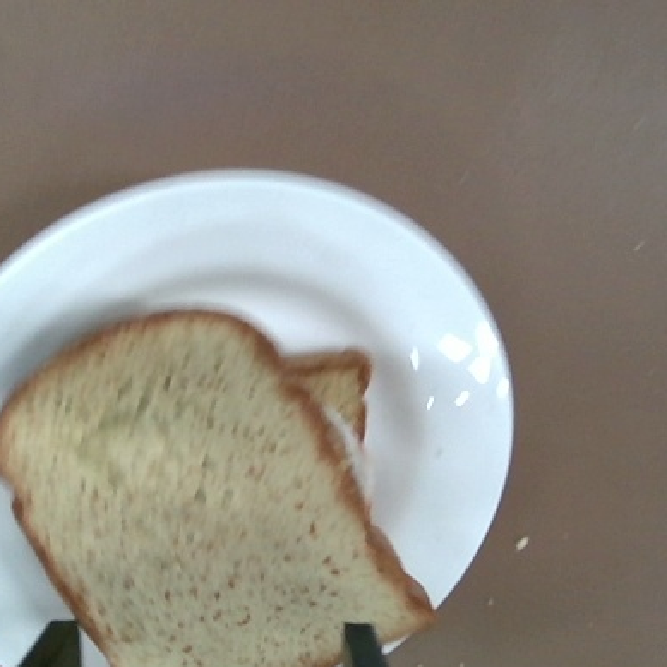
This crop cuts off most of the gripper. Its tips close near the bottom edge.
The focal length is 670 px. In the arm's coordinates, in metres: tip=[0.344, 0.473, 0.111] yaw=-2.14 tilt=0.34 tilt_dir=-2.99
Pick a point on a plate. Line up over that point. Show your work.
Plate: at (223, 242)
Where the gripper would land: (182, 529)
Gap right in the picture: about 0.022 m
Gap up in the picture: about 0.089 m
Picture right, in the arm's axes = (cos(yaw), sin(yaw)) = (cos(-2.14), sin(-2.14)) = (-0.539, -0.842)
Picture up, in the arm's axes = (-sin(yaw), cos(yaw)) = (0.842, -0.539)
Move = gap right * picture right + gap up * picture up = 0.022 * (-0.539, -0.842) + 0.089 * (0.842, -0.539) = (0.063, -0.066) m
Goal = tip + move = (0.344, 0.473) + (0.063, -0.066) = (0.407, 0.407) m
Distance to move = sqrt(0.063^2 + (-0.066)^2) = 0.091 m
Lined up before the move (within 0.02 m)? 0.091 >= 0.02, so no
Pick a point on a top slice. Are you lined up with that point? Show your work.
Top slice: at (206, 532)
Where the gripper would land: (182, 529)
Gap right in the picture: about 0.007 m
Gap up in the picture: about -0.002 m
Picture right, in the arm's axes = (cos(yaw), sin(yaw)) = (cos(-2.14), sin(-2.14)) = (-0.539, -0.842)
Picture up, in the arm's axes = (-sin(yaw), cos(yaw)) = (0.842, -0.539)
Move = gap right * picture right + gap up * picture up = 0.007 * (-0.539, -0.842) + (-0.002) * (0.842, -0.539) = (-0.005, -0.005) m
Goal = tip + move = (0.344, 0.473) + (-0.005, -0.005) = (0.339, 0.468) m
Distance to move = sqrt((-0.005)^2 + (-0.005)^2) = 0.007 m
Lined up (within 0.02 m)? 0.007 < 0.02, so yes
